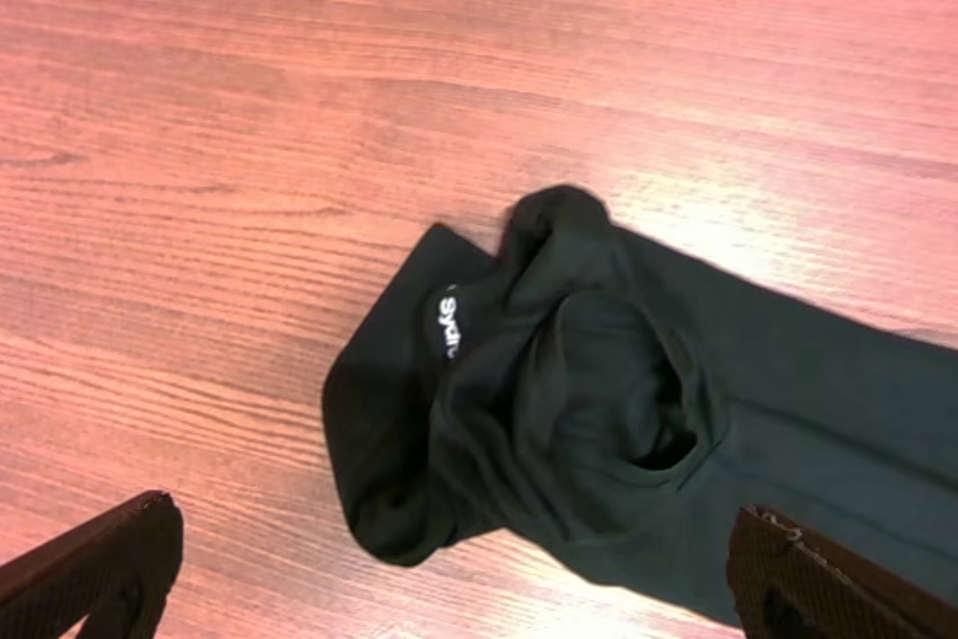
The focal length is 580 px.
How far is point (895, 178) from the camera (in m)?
0.32
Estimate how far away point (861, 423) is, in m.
0.32
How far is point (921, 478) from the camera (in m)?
0.31
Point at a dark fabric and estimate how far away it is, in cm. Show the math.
Position in the image: (651, 398)
Edges: (658, 597), (716, 270)
Size in the image = sqrt((716 - 658)^2 + (597 - 270)^2) = 332 px
Real size: about 18.9 cm
Distance from the camera = focal length * real size / size in the image = 580 * 18.9 / 332 = 33.0 cm
